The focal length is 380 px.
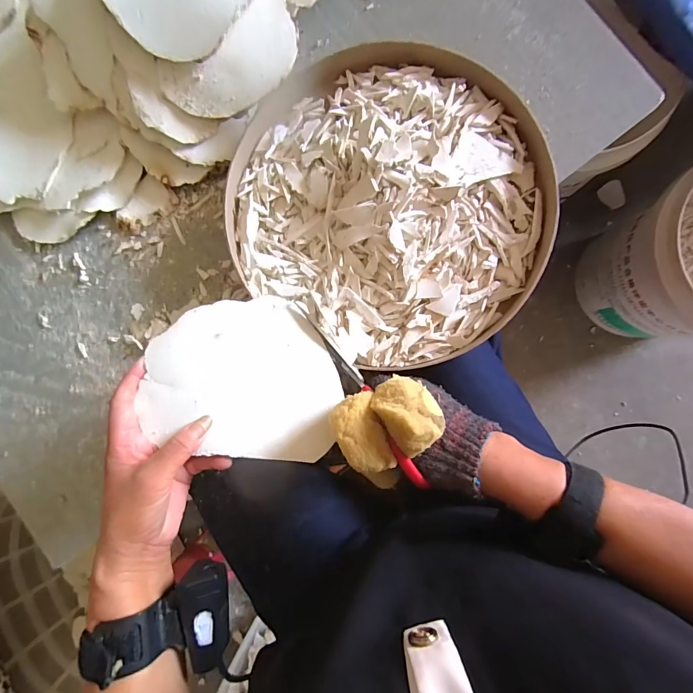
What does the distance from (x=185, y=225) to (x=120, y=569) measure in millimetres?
330

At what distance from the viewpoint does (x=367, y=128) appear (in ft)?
1.130

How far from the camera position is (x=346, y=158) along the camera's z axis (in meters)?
0.369

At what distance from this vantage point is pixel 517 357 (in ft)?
2.948

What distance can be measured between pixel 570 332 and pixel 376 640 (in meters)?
0.850

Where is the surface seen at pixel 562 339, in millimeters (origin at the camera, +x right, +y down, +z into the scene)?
(504, -16, 886)

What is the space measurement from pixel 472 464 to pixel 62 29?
550mm

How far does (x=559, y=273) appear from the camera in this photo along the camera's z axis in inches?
34.46

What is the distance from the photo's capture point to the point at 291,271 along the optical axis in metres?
0.382

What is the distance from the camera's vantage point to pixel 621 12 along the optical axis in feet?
1.830

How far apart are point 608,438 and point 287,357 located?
0.858 meters

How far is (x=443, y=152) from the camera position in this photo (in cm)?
34.6

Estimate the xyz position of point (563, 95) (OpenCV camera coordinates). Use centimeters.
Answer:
(21.7, -25.1, 38.0)

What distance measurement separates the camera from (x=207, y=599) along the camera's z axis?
0.284 m

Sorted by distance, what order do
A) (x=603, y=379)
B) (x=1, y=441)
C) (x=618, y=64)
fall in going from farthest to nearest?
(x=603, y=379), (x=1, y=441), (x=618, y=64)

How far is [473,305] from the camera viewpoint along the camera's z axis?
37.0cm

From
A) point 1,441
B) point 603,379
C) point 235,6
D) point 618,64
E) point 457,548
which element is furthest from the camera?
point 603,379

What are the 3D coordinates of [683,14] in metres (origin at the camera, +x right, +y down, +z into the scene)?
(0.432, -0.425, 0.488)

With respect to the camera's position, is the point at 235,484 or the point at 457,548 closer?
the point at 457,548

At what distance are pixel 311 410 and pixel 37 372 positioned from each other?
35.6cm

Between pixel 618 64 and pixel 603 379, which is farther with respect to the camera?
pixel 603 379

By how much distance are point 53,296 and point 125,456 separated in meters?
0.264
